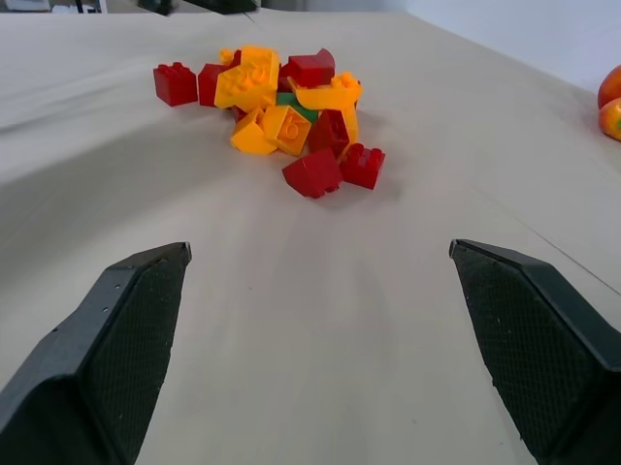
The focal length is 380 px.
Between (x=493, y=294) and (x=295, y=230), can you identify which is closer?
(x=493, y=294)

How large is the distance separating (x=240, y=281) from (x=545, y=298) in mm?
178

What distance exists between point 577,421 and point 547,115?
0.552 metres

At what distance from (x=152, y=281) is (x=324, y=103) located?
0.896 feet

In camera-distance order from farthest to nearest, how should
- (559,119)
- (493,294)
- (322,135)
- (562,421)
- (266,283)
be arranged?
(559,119) > (322,135) > (266,283) > (493,294) > (562,421)

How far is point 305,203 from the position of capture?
0.284 m

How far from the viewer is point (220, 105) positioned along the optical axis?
1.097ft

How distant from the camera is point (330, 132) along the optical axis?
0.302m

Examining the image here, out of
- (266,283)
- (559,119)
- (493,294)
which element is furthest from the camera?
(559,119)

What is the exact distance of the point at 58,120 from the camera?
0.333 meters

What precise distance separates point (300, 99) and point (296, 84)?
0.072 ft

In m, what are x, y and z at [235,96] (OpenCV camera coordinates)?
(-0.059, -0.114, 0.324)

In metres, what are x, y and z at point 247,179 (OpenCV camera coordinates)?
(-0.045, -0.040, 0.300)

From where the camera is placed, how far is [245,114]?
1.110 feet

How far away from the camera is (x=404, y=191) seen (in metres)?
0.316

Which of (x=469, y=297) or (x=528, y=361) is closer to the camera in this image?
(x=528, y=361)

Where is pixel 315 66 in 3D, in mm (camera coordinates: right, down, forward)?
(9, -147, 340)

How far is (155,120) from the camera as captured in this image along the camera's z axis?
13.73 inches

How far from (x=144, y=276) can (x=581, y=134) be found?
0.556m

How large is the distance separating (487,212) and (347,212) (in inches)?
4.72

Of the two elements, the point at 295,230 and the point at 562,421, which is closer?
the point at 562,421

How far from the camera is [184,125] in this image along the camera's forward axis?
0.348 meters

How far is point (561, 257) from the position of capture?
0.280 m
